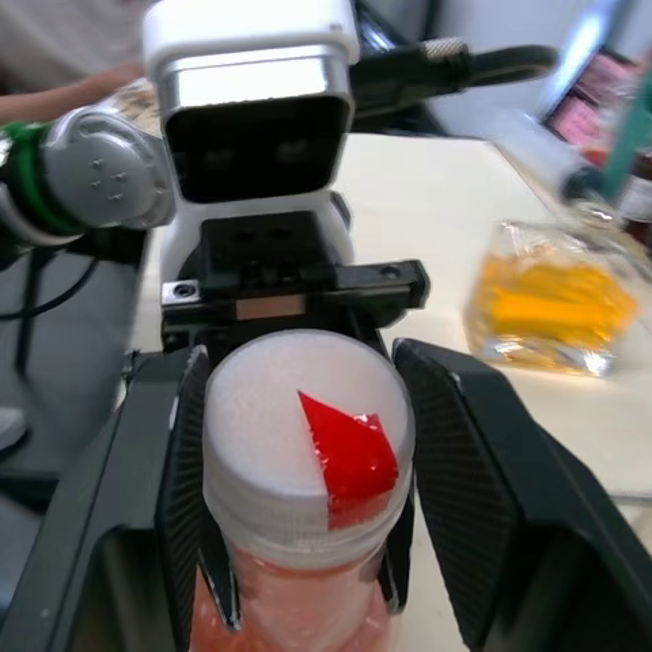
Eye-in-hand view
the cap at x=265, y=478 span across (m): 0.033
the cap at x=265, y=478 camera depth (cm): 8.2
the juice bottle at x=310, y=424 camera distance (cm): 8.7
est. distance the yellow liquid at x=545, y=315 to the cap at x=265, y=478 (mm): 332
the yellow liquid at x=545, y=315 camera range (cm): 35.0
